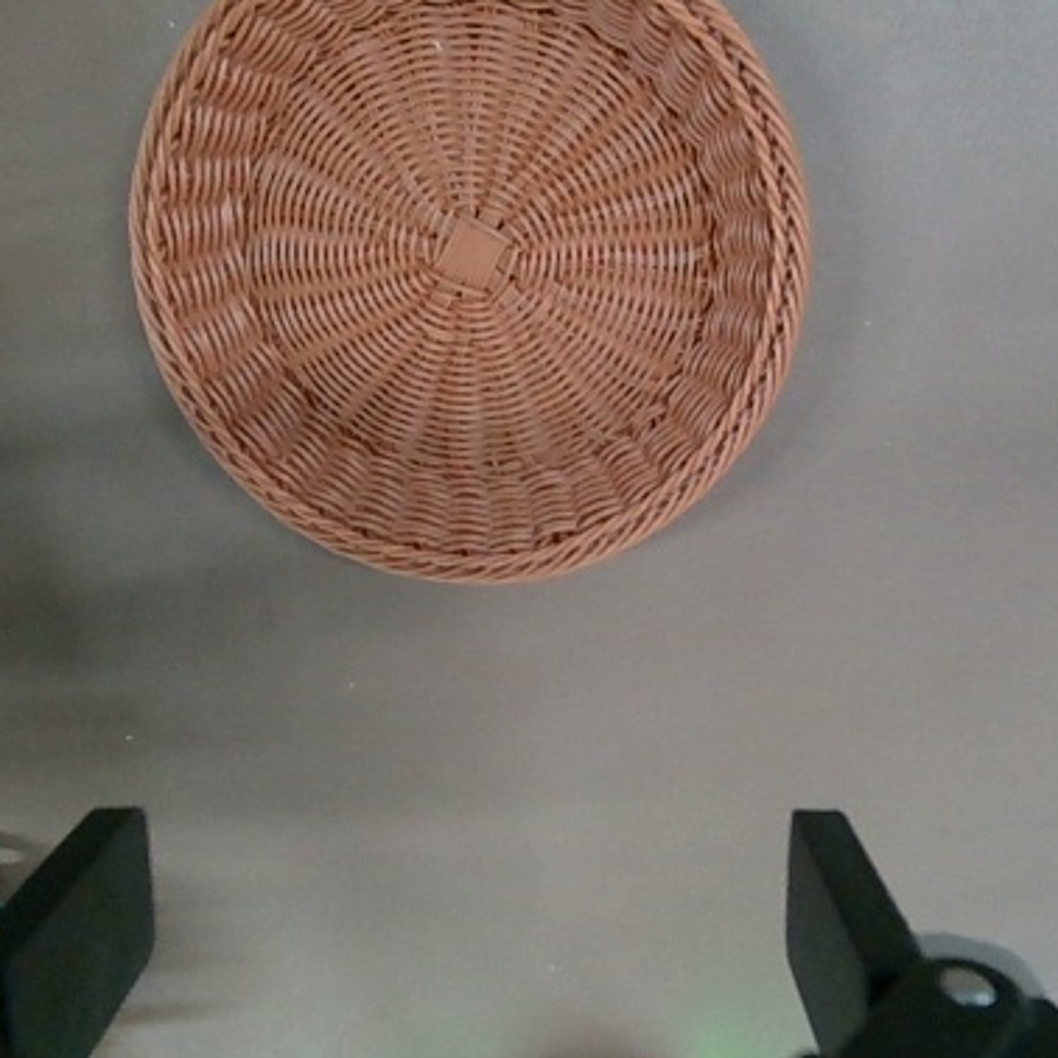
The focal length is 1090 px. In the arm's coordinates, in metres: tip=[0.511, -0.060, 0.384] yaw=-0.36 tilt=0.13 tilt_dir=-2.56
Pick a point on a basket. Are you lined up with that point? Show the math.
Basket: at (468, 214)
Where the gripper would land: (587, 380)
Error right in the image ≈ -0.054 m
Error up in the image ≈ 0.078 m
Image right, in the arm's axes = (cos(yaw), sin(yaw)) = (cos(-0.36), sin(-0.36)) = (0.936, -0.352)
Image up, in the arm's axes = (-sin(yaw), cos(yaw)) = (0.352, 0.936)
Move = error right × image right + error up × image up = -0.054 × (0.936, -0.352) + 0.078 × (0.352, 0.936) = (-0.023, 0.092) m
New position = tip + move = (0.511, -0.060) + (-0.023, 0.092) = (0.488, 0.032) m
Distance to move = √((-0.023)² + 0.092²) = 0.095 m
Lined up (within 0.02 m)? 0.095 ≥ 0.02, so no
